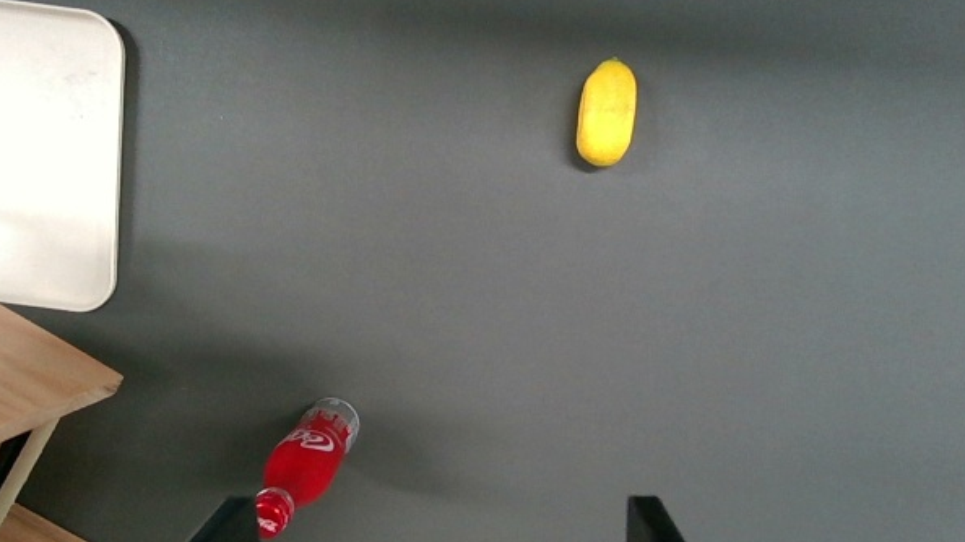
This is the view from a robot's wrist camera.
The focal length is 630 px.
red bottle (x, y) = column 309, row 464
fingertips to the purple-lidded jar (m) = No purple-lidded jar visible.
